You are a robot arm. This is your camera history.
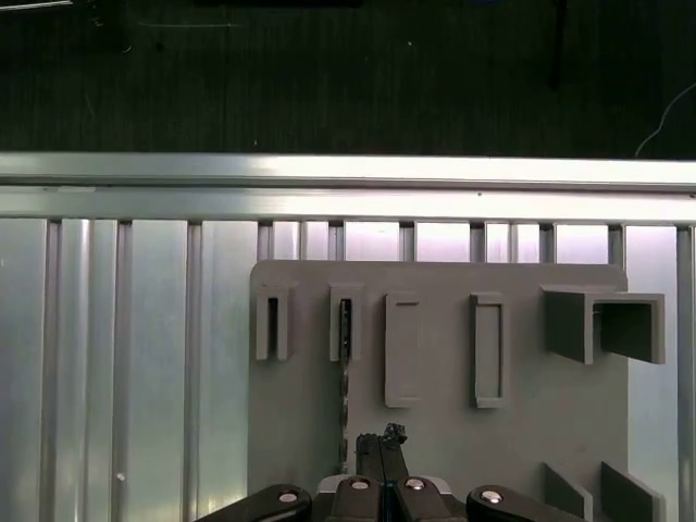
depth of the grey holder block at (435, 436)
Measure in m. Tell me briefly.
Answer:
Somewhere near 0.233 meters.
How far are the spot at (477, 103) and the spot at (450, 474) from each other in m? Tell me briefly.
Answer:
1.010 meters
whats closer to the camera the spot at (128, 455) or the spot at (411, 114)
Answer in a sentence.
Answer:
The nearer one is the spot at (128, 455).
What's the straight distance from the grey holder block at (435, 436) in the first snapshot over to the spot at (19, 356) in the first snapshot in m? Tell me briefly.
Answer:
Just about 0.235 meters.
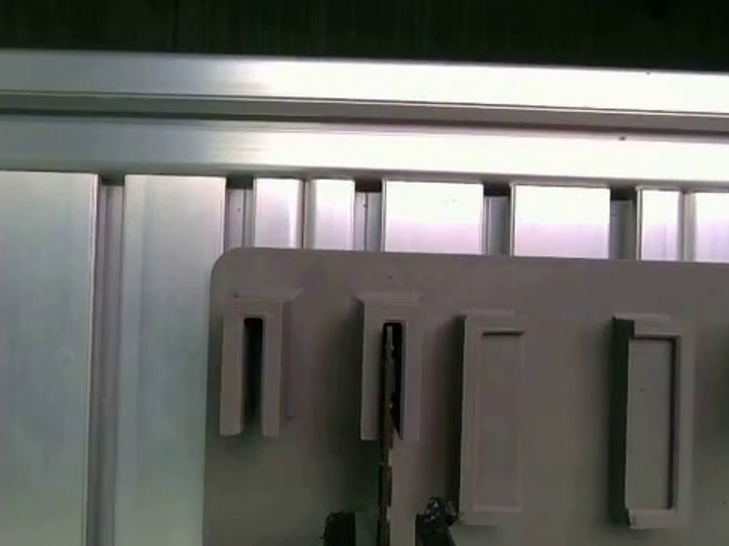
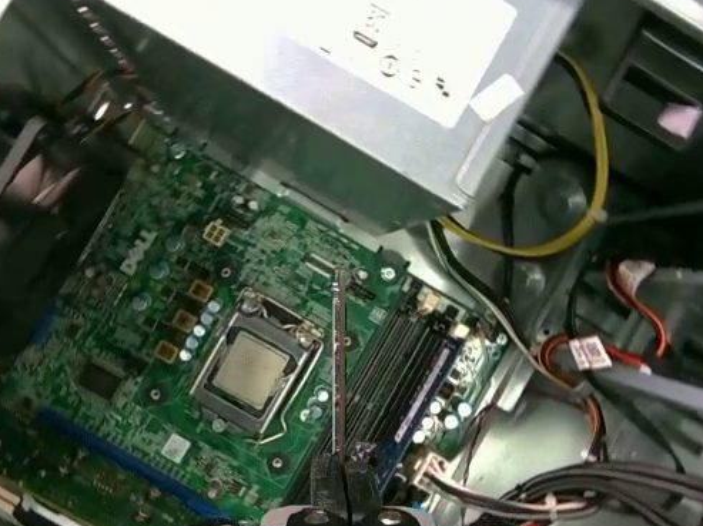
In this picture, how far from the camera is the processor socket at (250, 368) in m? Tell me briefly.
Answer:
Around 0.296 meters.
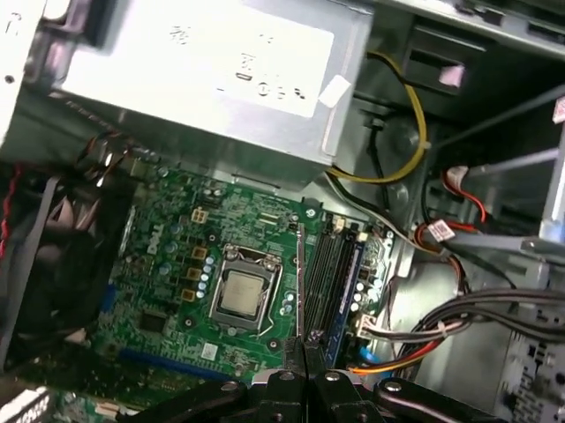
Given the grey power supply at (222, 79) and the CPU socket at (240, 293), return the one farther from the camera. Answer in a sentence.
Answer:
It would be the CPU socket.
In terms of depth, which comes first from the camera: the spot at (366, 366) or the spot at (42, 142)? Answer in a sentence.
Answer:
That would be the spot at (42, 142).
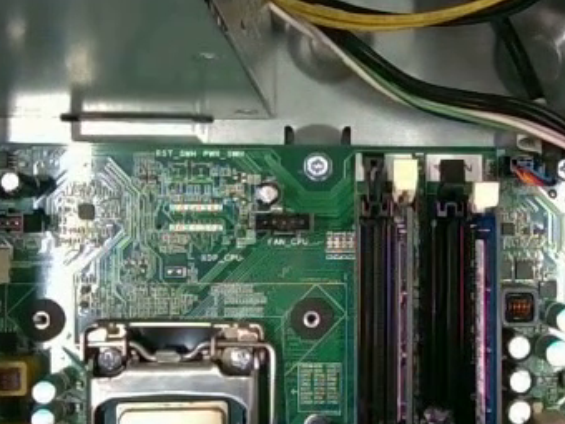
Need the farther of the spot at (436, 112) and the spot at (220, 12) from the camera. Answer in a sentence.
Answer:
The spot at (436, 112) is the farther one.
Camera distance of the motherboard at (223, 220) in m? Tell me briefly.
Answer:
0.192 meters.
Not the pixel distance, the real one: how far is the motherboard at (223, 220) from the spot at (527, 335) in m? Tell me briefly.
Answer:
About 0.092 meters apart.
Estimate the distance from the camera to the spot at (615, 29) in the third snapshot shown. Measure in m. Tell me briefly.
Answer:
Maybe 0.200 meters.
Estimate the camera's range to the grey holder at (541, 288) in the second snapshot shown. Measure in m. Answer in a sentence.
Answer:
It's about 0.179 meters away.
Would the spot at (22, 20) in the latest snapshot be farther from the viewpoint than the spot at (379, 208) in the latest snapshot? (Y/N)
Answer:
N
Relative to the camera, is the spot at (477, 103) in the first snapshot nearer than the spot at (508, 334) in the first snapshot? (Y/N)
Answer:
N
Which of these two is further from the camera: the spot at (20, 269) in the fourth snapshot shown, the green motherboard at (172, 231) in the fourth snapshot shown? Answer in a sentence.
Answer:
The green motherboard at (172, 231) in the fourth snapshot shown is deeper.
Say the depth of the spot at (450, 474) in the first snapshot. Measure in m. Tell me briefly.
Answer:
Somewhere near 0.232 meters.
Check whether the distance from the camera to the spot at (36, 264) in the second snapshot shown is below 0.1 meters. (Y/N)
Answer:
N
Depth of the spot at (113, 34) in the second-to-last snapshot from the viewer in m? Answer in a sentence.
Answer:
It's roughly 0.161 meters from the lens.
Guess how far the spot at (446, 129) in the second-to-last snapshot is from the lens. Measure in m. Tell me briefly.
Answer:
Close to 0.319 meters.
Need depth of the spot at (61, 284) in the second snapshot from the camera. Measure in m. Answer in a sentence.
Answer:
I'd say 0.178 meters.
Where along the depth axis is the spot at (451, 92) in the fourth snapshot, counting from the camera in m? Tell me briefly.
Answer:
Approximately 0.172 meters.
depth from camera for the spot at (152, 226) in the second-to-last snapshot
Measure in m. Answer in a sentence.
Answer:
The camera is 0.300 meters from the spot at (152, 226) in the second-to-last snapshot.
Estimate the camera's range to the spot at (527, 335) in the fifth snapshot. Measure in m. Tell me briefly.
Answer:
About 0.178 meters from the camera.
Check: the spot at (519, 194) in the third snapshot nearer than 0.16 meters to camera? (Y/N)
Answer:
N
